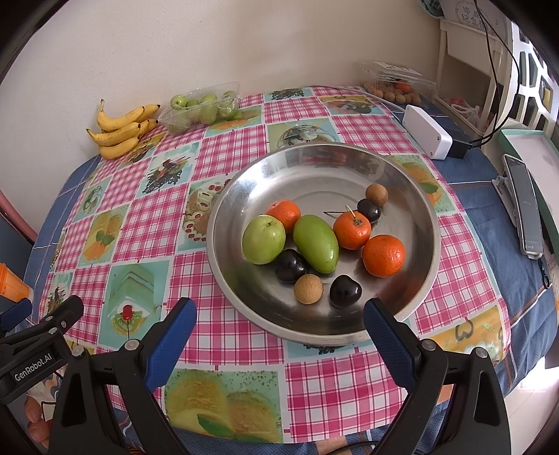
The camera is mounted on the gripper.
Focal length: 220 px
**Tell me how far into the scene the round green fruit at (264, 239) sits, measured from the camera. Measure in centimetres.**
Approx. 17.1 cm.

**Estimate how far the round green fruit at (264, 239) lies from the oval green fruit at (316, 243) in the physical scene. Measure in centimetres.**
Approx. 4.4 cm.

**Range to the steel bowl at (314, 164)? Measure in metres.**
Approx. 0.258 m.

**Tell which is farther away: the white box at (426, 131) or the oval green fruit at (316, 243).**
The white box.

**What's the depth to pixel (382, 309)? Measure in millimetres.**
Approx. 92 mm.

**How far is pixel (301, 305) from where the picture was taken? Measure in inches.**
Approx. 7.2 in.

